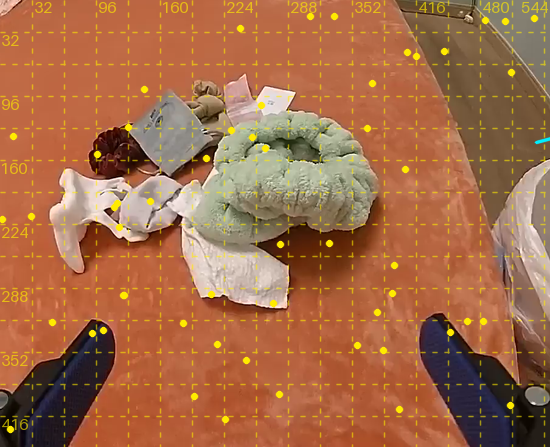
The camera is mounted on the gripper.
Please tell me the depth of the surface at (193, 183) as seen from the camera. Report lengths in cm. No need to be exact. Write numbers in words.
thirty-eight centimetres
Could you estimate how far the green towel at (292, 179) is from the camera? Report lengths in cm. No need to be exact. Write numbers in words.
twenty-eight centimetres
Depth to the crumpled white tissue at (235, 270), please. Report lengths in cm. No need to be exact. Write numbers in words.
thirty-two centimetres
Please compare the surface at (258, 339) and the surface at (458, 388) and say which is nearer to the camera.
the surface at (458, 388)
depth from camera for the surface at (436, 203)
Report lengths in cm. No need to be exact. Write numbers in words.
thirty-eight centimetres
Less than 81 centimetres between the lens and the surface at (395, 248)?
yes
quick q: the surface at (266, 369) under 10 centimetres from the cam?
no
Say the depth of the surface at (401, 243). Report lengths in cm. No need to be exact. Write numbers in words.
thirty-five centimetres
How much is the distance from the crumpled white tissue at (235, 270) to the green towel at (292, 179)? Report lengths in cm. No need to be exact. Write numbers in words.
ten centimetres
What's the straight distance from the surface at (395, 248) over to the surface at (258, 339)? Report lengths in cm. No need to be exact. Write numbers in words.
fifteen centimetres
